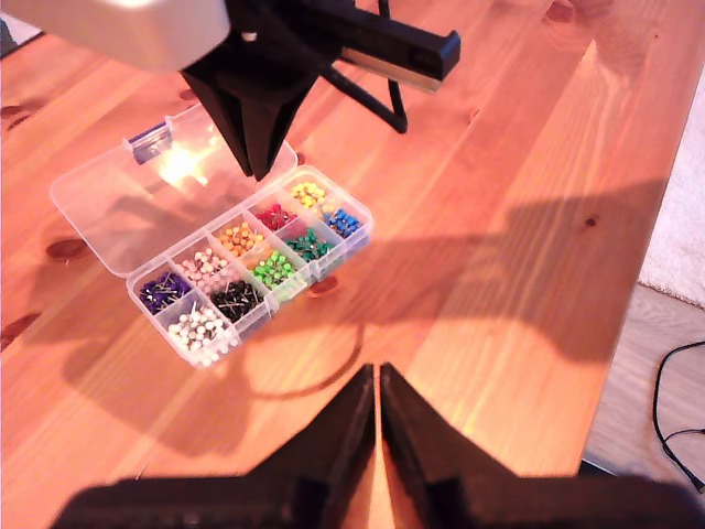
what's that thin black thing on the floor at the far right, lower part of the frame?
It's a black cable lying on the floor.
How far away from the viewer does the lid at <223, 196> sit? (in inches) Answer in a sentence.
The photo places the lid at <223, 196> at a depth of 12.5 inches.
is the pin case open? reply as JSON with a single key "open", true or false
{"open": true}
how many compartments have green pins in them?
Two compartments hold green pins, one a lighter green and one a darker green.
